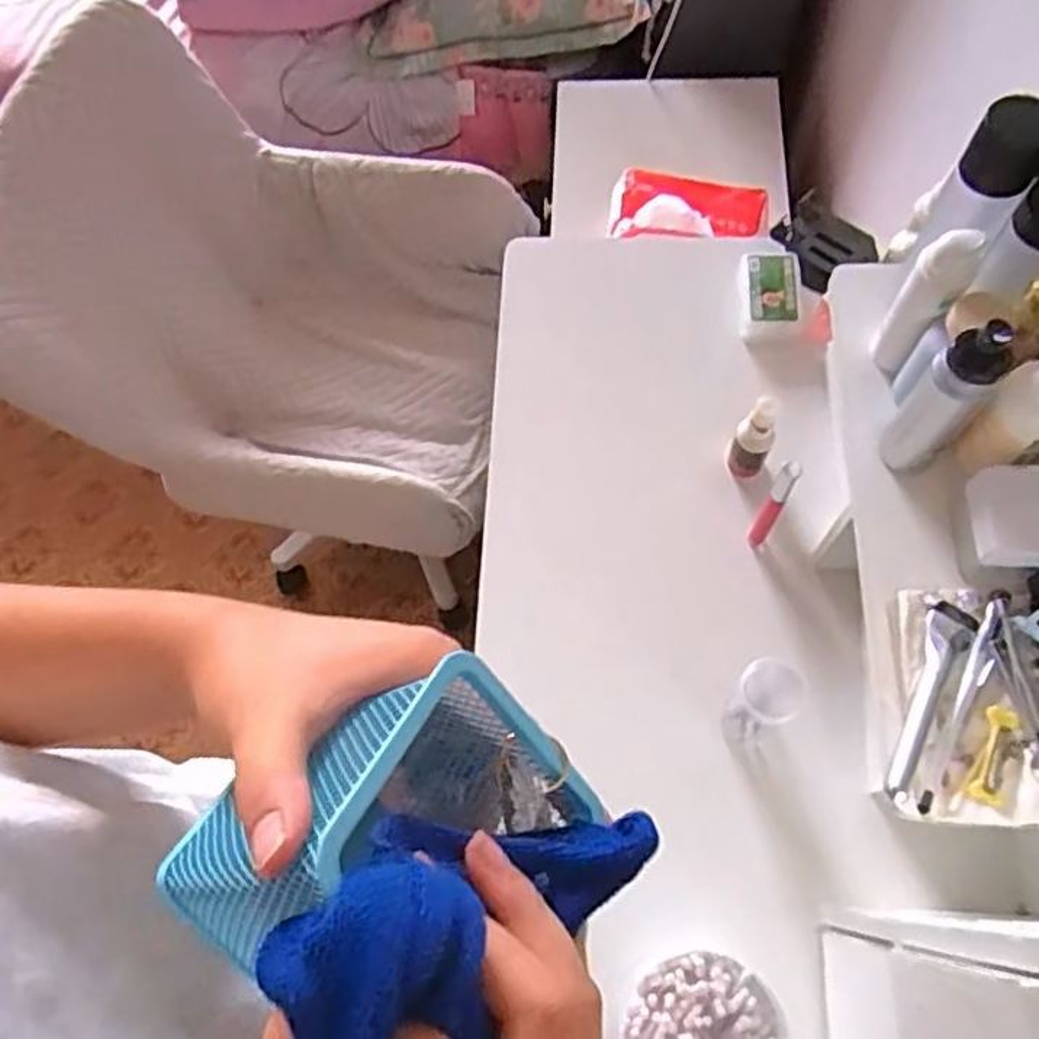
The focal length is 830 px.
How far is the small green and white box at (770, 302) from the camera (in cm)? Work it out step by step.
Endpoints: (770, 252), (770, 339)
True size ≈ 7.8 cm
Apparent size = 339 - 252 = 87 px
Distance from the camera = focal length * true size / apparent size = 830 * 7.8 / 87 = 74.4 cm
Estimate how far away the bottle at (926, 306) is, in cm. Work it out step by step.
Endpoints: (981, 232), (873, 362)
True size ≈ 11.1 cm
Apparent size = sqrt((981 - 873)^2 + (362 - 232)^2) = 169 px
Distance from the camera = focal length * true size / apparent size = 830 * 11.1 / 169 = 54.5 cm
